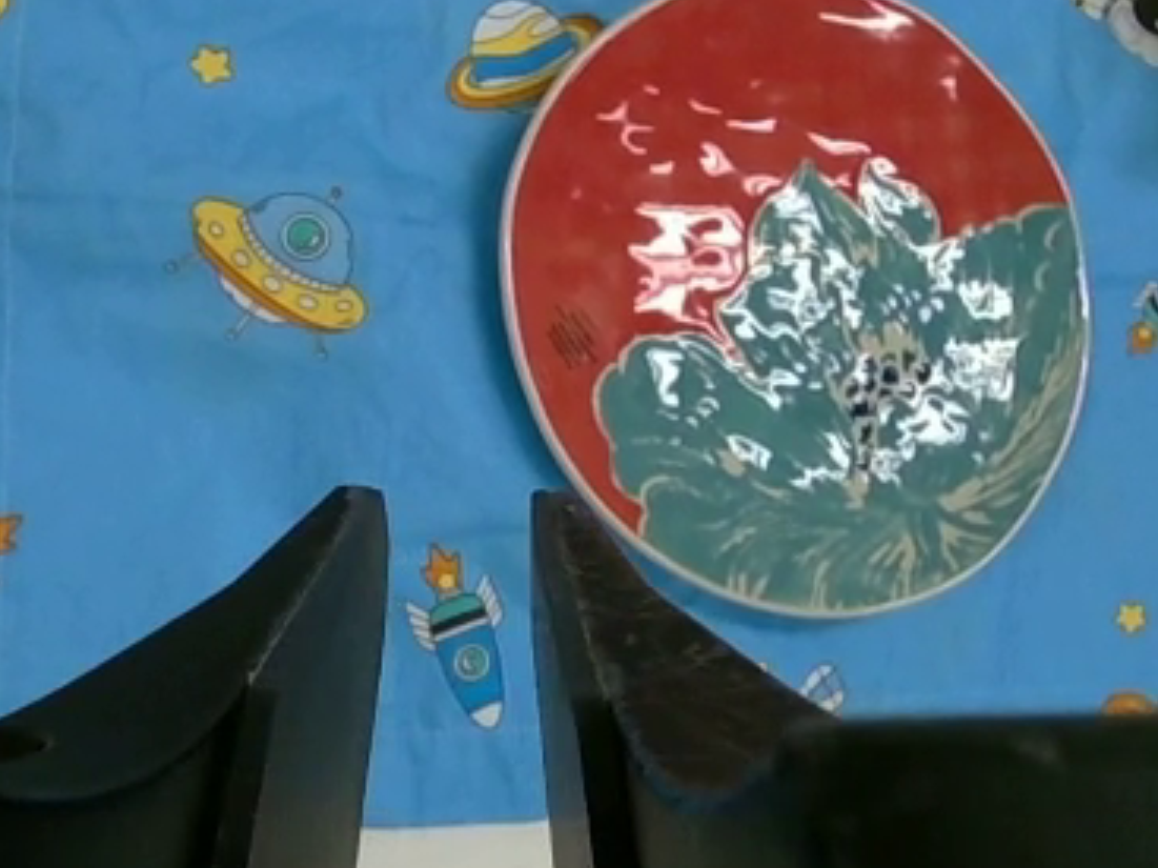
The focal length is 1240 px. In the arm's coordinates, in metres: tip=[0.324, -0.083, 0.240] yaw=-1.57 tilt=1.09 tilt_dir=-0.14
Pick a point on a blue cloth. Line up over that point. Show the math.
Blue cloth: at (168, 83)
Spot straight below the gripper: (269, 568)
Error right in the picture ~ -0.036 m
Error up in the picture ~ 0.142 m
Picture right, in the arm's axes = (cos(yaw), sin(yaw)) = (cos(-1.57), sin(-1.57)) = (0.001, -1.000)
Picture up, in the arm's axes = (-sin(yaw), cos(yaw)) = (1.000, 0.001)
Move = error right * picture right + error up * picture up = -0.036 * (0.001, -1.000) + 0.142 * (1.000, 0.001) = (0.142, 0.036) m
Goal = tip + move = (0.324, -0.083) + (0.142, 0.036) = (0.466, -0.047) m
Length of the move = sqrt(0.142**2 + 0.036**2) = 0.146 m
Lined up before the move (within 0.02 m)? 0.146 >= 0.02, so no
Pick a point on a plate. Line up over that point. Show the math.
Plate: at (793, 266)
Spot straight below the gripper: (269, 568)
Error right in the picture ~ 0.170 m
Error up in the picture ~ 0.101 m
Picture right, in the arm's axes = (cos(yaw), sin(yaw)) = (cos(-1.57), sin(-1.57)) = (0.001, -1.000)
Picture up, in the arm's axes = (-sin(yaw), cos(yaw)) = (1.000, 0.001)
Move = error right * picture right + error up * picture up = 0.170 * (0.001, -1.000) + 0.101 * (1.000, 0.001) = (0.101, -0.170) m
Goal = tip + move = (0.324, -0.083) + (0.101, -0.170) = (0.425, -0.253) m
Length of the move = sqrt(0.101**2 + (-0.170)**2) = 0.198 m
Lined up before the move (within 0.02 m)? 0.198 >= 0.02, so no
